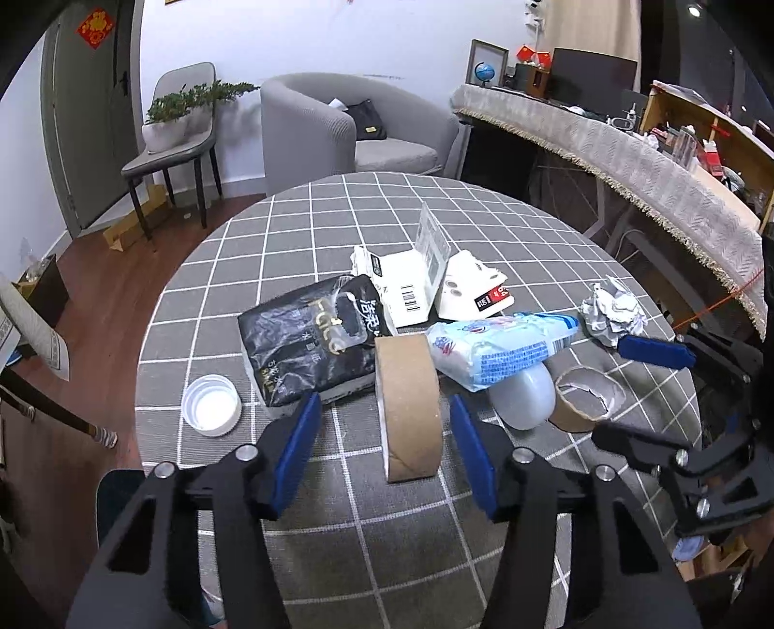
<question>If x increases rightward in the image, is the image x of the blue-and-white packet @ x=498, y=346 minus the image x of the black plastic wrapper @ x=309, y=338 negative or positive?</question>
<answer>Positive</answer>
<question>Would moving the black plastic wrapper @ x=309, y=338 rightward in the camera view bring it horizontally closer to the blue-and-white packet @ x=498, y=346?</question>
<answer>Yes</answer>
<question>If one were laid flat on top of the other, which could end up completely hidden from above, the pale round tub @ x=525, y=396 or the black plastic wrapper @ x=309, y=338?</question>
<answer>The pale round tub</answer>
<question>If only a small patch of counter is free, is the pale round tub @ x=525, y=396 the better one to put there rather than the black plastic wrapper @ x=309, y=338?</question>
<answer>Yes</answer>
